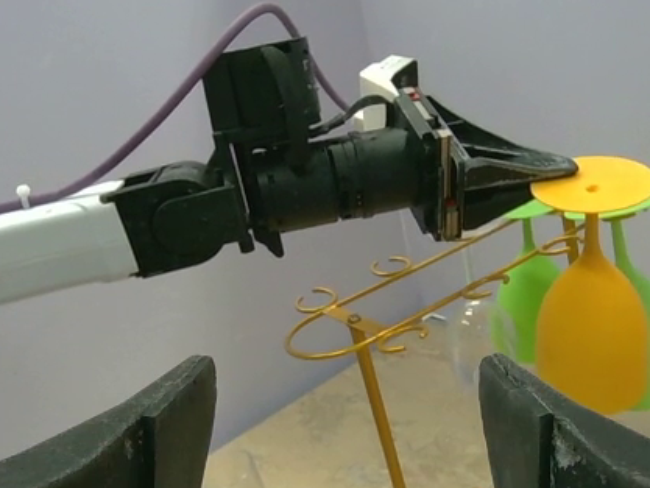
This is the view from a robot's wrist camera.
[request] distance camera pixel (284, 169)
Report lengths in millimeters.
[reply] 395 mm.
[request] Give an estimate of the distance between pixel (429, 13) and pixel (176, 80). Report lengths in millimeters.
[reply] 369 mm.
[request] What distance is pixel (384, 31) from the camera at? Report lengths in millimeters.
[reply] 987 mm.
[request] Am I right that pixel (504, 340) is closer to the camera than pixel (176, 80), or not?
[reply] Yes.
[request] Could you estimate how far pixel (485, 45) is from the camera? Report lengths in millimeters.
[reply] 845 mm.
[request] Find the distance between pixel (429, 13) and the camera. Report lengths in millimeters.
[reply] 902 mm.
